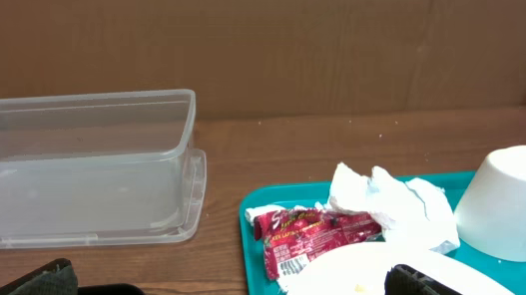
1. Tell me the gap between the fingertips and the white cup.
About 0.302 meters
